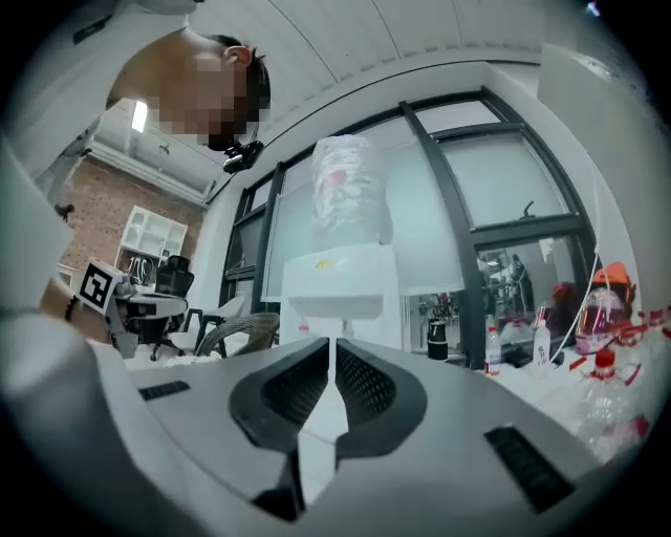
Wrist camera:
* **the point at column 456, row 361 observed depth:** 0.620 m
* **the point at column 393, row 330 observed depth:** 0.256 m
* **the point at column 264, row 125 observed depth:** 1.571 m
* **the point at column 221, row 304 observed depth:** 1.833 m
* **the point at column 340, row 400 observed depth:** 0.287 m
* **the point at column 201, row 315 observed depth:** 1.018 m
